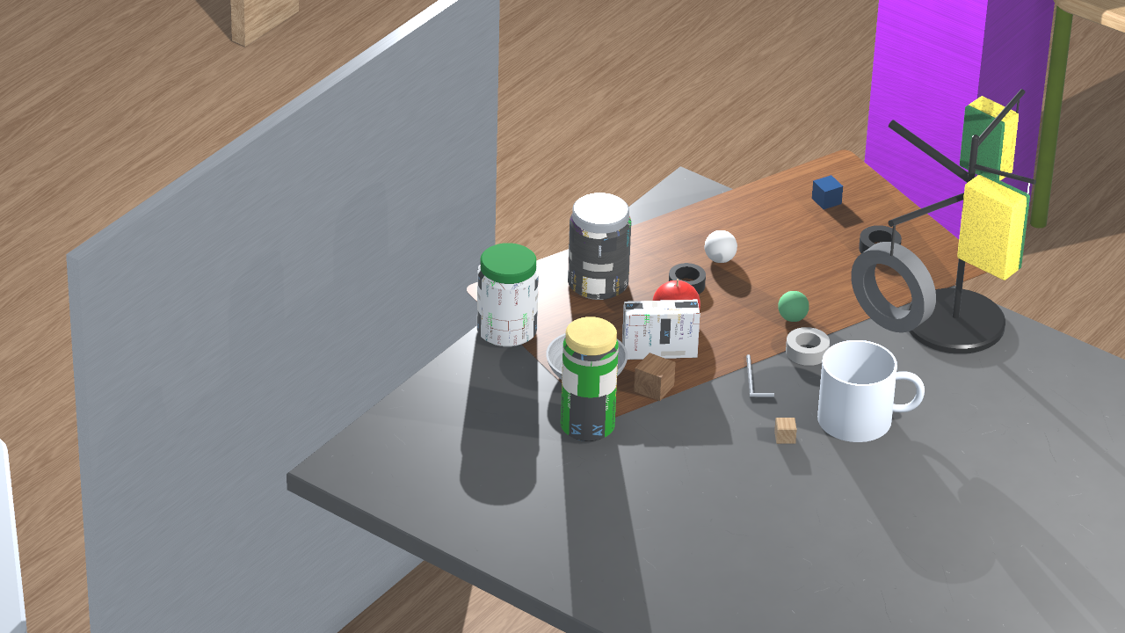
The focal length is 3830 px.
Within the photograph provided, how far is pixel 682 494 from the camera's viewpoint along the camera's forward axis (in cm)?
462.6

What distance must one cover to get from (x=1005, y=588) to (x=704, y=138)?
2205 mm

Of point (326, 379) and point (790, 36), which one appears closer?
point (326, 379)

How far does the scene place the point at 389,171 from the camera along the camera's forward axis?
17.029 feet

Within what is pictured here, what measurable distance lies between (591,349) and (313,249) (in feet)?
2.064

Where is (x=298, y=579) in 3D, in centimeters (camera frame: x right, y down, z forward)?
(-37.3, 37.2, 540.9)

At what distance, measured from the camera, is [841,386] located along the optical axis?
4672mm

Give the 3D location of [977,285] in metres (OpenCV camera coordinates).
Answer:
(0.682, -0.051, 6.280)

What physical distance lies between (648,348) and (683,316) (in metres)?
0.065

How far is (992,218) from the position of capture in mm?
4728

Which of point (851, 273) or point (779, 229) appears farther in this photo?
point (779, 229)

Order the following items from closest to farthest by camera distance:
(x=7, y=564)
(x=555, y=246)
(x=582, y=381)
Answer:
(x=582, y=381), (x=7, y=564), (x=555, y=246)

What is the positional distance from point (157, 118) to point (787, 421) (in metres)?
2.186

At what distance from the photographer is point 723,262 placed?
4.994m

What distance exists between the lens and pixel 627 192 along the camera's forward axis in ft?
21.206

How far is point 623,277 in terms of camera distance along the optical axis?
193.91 inches

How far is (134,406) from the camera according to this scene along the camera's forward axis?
16.060 ft
